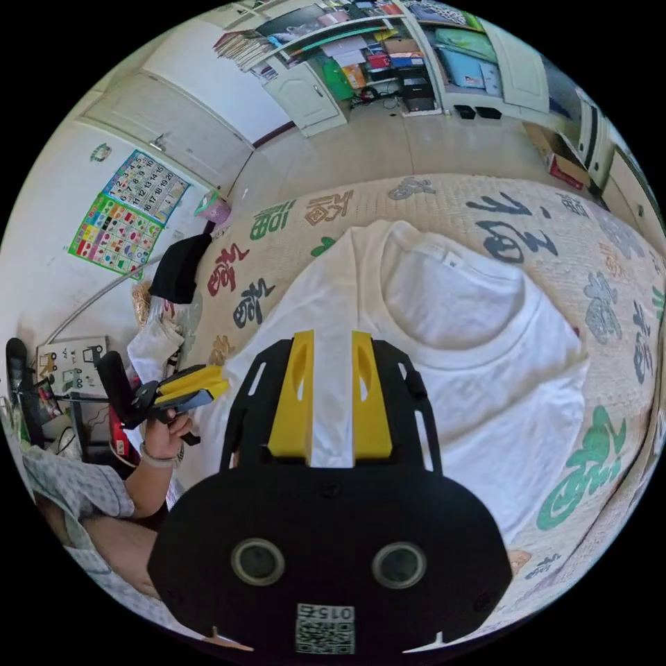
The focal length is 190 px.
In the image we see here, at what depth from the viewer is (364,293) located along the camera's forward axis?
7.92 inches

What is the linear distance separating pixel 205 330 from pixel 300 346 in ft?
1.05

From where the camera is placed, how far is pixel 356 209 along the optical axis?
230 millimetres

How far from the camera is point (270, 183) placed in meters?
1.15

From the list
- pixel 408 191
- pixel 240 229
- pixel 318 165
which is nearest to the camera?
pixel 408 191

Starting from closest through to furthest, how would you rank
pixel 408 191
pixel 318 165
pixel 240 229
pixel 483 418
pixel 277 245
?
pixel 483 418, pixel 408 191, pixel 277 245, pixel 240 229, pixel 318 165

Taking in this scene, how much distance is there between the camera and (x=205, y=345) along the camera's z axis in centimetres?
31.6

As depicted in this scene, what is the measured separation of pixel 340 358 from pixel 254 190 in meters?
1.73

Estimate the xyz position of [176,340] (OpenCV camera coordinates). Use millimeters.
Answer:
(-366, 5, 365)

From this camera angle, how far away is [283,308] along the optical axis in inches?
9.39

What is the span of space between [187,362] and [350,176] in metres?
1.09

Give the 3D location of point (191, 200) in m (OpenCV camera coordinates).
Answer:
(-1.231, -1.184, 1.161)

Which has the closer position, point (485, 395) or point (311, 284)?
point (485, 395)

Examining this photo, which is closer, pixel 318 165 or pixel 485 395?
pixel 485 395

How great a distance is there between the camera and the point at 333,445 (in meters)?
0.18

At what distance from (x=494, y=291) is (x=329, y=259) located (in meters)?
0.18

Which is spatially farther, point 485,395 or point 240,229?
point 240,229

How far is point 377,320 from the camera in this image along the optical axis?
0.19 meters

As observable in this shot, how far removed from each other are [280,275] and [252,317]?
0.07m

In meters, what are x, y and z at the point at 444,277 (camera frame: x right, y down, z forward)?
(0.108, -0.060, 0.168)

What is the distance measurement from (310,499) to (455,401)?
15.3 centimetres

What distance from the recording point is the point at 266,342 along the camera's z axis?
243 mm

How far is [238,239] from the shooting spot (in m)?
0.33
